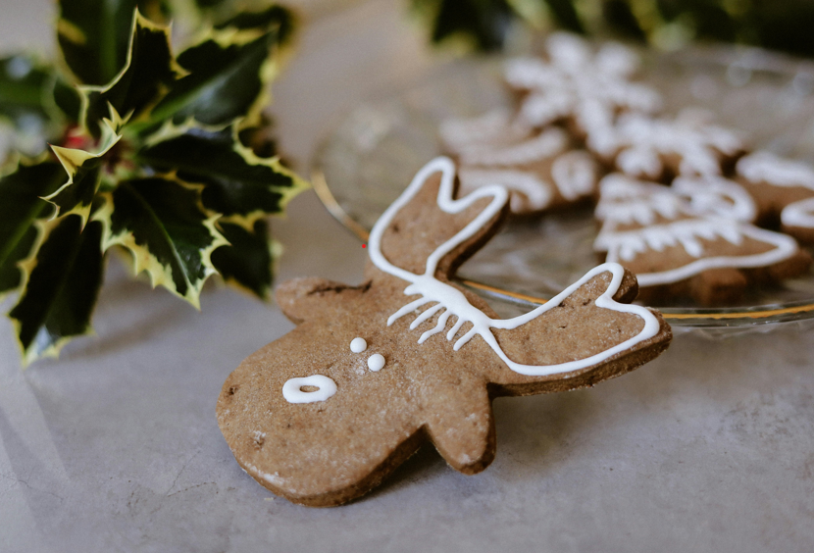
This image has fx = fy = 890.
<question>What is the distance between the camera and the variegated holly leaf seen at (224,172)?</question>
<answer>18.8 cm</answer>
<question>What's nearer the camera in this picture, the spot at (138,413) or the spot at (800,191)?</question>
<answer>the spot at (138,413)</answer>
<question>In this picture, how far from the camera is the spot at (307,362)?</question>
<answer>16.6 cm</answer>
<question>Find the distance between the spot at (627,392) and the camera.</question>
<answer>18.4 cm</answer>
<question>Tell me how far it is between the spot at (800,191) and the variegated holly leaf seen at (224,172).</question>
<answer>14.0 cm</answer>
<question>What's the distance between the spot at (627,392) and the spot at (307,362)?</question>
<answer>6.7 cm</answer>
